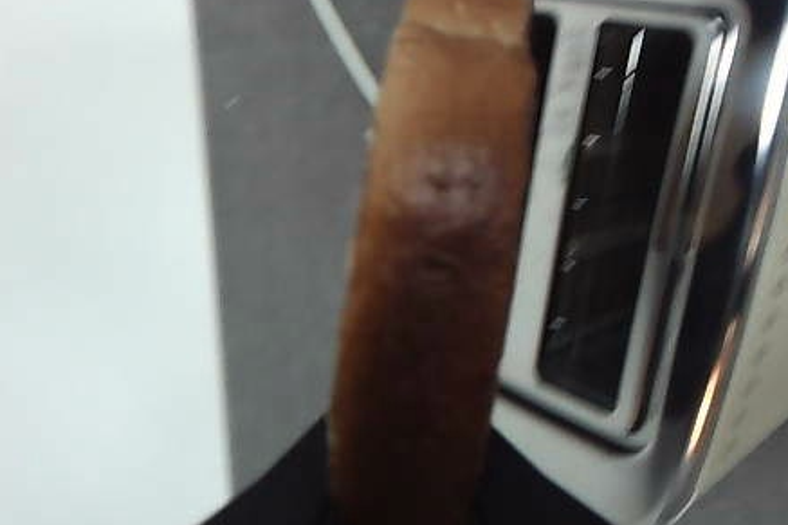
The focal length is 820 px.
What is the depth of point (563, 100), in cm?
29.9
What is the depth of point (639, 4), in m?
0.275
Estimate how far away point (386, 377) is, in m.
0.082
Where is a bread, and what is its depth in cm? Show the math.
Pixel: (433, 293)
Edge pixels: (349, 289), (507, 314)
Apparent span = √((507 − 349)² + (314 − 289)²) = 160 px
Real span ≈ 1.6 cm
Distance = focal length × real span / apparent span = 820 × 1.6 / 160 = 8.2 cm
